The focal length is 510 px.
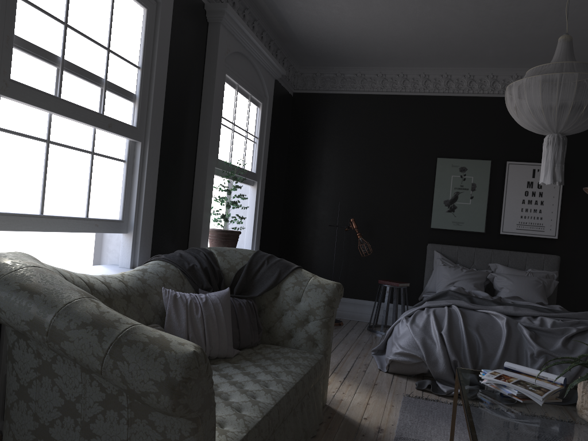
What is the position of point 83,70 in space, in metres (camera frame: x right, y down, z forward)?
(-1.36, -1.03, 3.29)

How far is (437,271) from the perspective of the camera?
7.16m

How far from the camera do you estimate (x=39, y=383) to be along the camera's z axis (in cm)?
190

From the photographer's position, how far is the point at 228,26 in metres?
5.19

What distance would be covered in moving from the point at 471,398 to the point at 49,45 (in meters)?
3.07

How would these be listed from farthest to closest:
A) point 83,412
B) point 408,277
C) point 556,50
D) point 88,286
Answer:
point 408,277
point 556,50
point 88,286
point 83,412

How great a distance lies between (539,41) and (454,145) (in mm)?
1803

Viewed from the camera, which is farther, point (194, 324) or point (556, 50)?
point (556, 50)

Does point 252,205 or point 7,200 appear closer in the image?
point 7,200

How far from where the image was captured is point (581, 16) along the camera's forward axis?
5506 millimetres

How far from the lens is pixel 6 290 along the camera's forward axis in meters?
1.71

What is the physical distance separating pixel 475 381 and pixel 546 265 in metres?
4.86

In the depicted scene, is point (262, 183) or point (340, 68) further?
point (340, 68)

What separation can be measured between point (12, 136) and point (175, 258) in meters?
1.33

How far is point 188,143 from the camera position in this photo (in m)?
4.95

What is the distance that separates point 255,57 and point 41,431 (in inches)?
198

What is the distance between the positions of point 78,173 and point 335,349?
3.55 metres

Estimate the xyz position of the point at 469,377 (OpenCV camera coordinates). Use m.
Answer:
(1.03, 0.86, 2.99)

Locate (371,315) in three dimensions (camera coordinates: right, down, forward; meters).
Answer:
(1.10, 1.21, 7.24)

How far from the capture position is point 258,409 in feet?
8.26

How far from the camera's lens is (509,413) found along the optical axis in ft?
7.92

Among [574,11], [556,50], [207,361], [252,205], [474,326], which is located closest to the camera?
[207,361]

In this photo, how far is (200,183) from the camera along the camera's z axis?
510 cm
